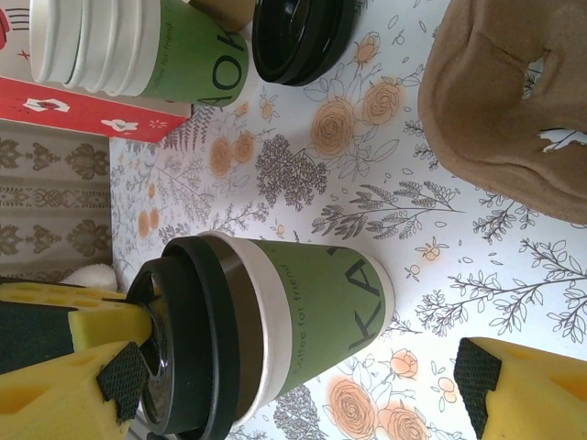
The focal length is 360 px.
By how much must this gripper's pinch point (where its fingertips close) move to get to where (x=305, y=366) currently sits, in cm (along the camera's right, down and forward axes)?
(0.3, 2.9, 6.5)

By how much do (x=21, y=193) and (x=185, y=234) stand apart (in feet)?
1.24

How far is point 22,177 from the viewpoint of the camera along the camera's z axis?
59.3 cm

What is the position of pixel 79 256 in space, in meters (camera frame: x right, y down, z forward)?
(-0.391, 0.066, 0.640)

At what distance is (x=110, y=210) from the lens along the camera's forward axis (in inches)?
26.89

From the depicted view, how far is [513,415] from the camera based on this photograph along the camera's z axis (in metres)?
0.07

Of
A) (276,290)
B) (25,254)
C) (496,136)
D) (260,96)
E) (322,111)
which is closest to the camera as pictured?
(276,290)

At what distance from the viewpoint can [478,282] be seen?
183 millimetres

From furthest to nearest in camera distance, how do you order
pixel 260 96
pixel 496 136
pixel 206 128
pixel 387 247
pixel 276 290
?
pixel 206 128 > pixel 260 96 > pixel 387 247 > pixel 496 136 > pixel 276 290

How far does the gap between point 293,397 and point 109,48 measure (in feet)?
0.93

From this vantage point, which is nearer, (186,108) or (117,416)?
(117,416)

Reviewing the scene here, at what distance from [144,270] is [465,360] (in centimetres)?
13.1

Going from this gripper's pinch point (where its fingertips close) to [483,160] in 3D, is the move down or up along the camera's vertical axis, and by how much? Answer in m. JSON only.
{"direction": "up", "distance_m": 0.059}

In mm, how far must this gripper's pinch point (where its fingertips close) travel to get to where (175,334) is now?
56

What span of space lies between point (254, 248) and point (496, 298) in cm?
12.2

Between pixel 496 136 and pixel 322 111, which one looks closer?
pixel 496 136

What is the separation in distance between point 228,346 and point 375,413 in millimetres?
149

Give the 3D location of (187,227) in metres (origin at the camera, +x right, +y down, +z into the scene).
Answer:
(-0.125, 0.009, 0.413)

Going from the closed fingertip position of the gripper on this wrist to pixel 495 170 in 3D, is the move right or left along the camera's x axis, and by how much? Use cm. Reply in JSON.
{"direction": "right", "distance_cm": 7.5}

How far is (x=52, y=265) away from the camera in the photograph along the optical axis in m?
0.61

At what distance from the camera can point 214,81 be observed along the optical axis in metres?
0.29

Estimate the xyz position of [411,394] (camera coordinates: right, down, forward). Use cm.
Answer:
(6.8, 10.4, 21.1)

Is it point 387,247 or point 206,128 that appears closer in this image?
point 387,247

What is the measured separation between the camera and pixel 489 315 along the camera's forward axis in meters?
0.18

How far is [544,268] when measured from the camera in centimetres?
16.3

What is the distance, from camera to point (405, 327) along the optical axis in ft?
0.70

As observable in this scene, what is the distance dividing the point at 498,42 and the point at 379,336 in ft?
0.56
